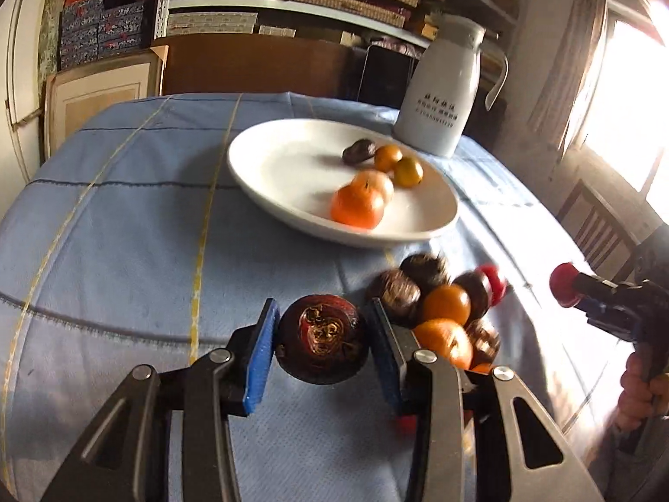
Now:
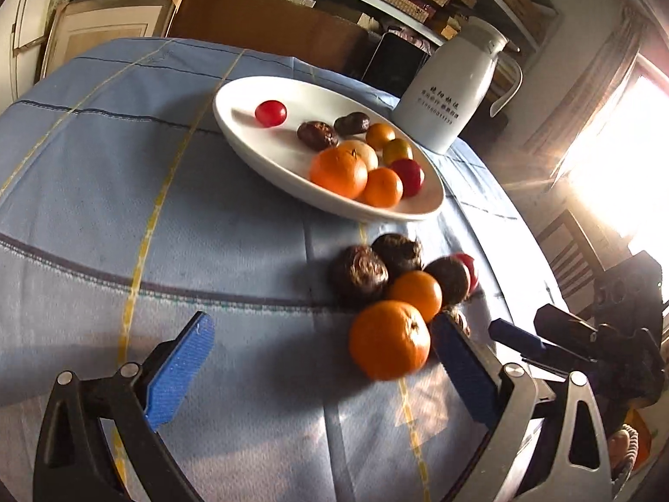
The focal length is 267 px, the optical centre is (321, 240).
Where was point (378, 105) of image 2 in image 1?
[379, 123]
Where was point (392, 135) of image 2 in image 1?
[399, 155]
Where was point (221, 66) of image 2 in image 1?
[223, 116]
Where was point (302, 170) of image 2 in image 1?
[323, 210]
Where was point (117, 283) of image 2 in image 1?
[177, 342]
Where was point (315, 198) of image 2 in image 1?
[341, 237]
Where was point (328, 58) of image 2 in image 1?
[322, 83]
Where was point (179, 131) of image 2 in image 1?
[201, 192]
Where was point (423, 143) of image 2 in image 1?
[430, 150]
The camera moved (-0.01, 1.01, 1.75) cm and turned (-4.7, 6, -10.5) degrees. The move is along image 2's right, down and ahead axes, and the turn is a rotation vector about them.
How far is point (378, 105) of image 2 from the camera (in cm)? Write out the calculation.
In image 1: (379, 123)
Lens distortion: too large to triangulate
Depth ~ 51.0 cm
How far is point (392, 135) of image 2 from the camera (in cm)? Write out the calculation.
In image 1: (399, 155)
Lens distortion: too large to triangulate
Depth ~ 30.4 cm
